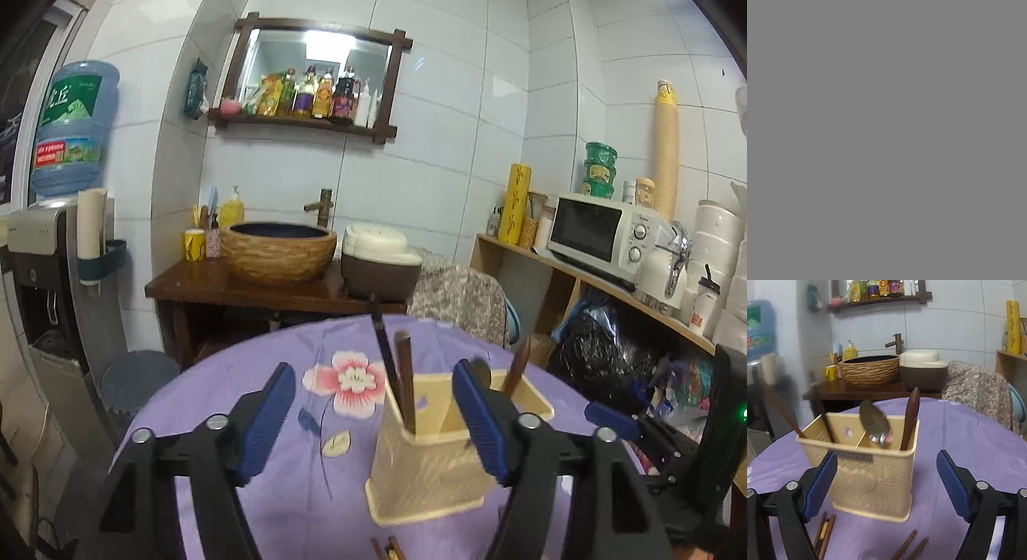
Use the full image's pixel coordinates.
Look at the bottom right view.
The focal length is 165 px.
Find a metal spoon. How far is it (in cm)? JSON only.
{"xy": [873, 424], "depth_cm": 20.8}
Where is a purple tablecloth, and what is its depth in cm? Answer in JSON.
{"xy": [979, 451], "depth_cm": 33.2}
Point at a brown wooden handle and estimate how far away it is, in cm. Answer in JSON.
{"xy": [910, 418], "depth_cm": 19.0}
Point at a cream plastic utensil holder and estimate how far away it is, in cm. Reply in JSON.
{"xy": [870, 477], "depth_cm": 16.9}
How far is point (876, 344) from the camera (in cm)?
113.6
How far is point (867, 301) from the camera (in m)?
0.951
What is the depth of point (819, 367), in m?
1.056
